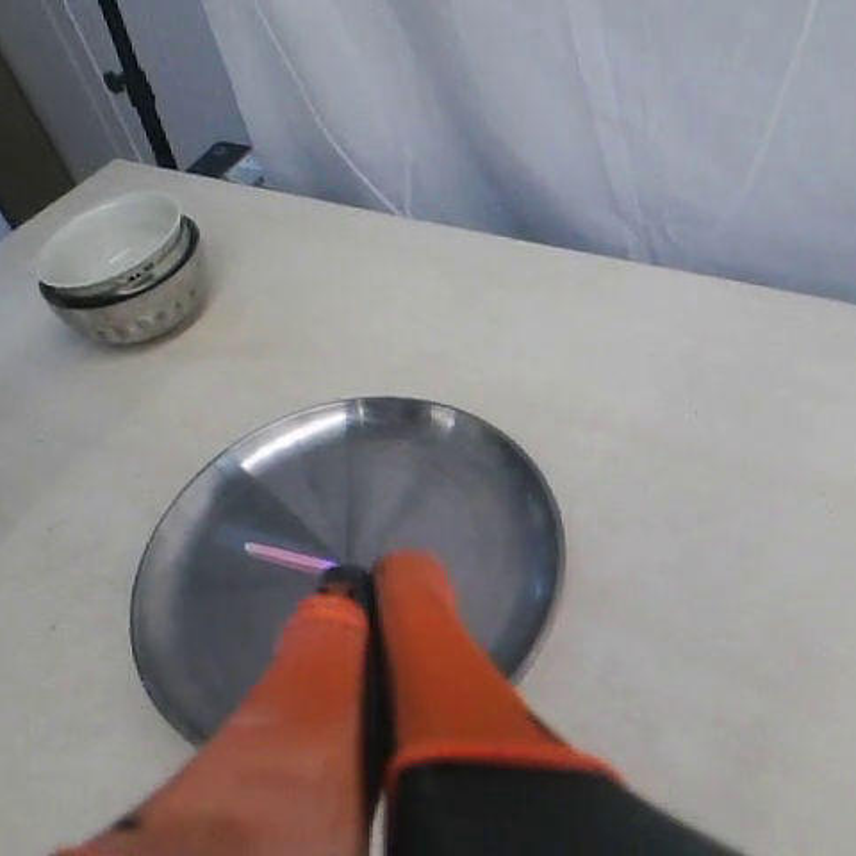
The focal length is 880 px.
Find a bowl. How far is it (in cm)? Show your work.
Location: (122, 245)
Opposite edges: (36, 274), (183, 224)
Size in pixels = sqrt((183 - 36)**2 + (274 - 224)**2) = 155 px
True size ~ 12.5 cm
Depth = focal length * true size / size in pixels = 880 * 12.5 / 155 = 71.0 cm
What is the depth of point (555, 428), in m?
0.579
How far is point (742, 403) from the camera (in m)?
0.560
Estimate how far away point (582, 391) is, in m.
0.599
